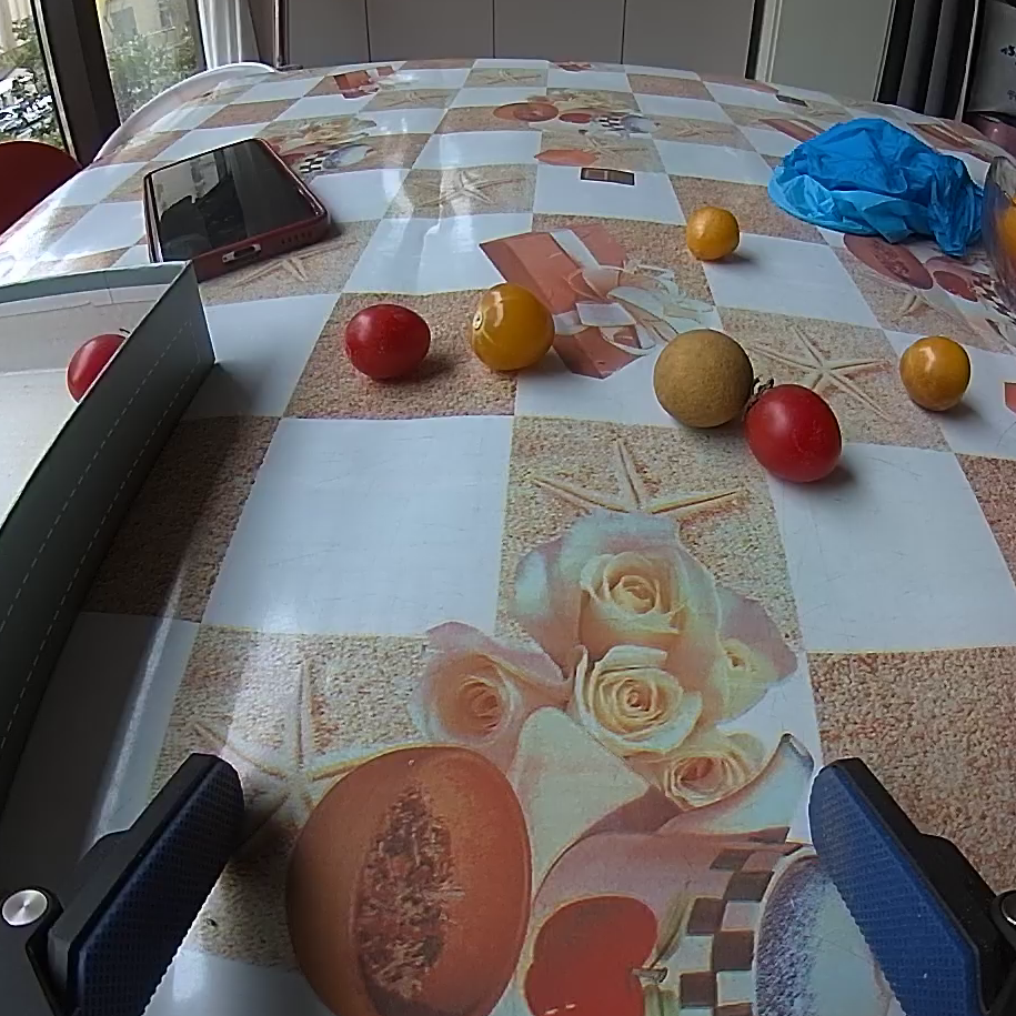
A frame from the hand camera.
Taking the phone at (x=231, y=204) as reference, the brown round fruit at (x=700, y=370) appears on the right side in the photo.
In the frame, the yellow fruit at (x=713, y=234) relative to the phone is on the right.
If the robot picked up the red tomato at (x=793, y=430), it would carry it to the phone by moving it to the left in the frame.
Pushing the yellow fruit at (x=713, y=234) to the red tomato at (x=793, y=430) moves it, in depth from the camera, closer
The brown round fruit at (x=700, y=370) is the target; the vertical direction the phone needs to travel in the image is down.
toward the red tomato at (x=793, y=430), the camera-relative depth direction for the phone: closer
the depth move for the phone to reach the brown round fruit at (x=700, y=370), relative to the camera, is closer
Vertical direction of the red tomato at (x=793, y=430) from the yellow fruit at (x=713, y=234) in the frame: down
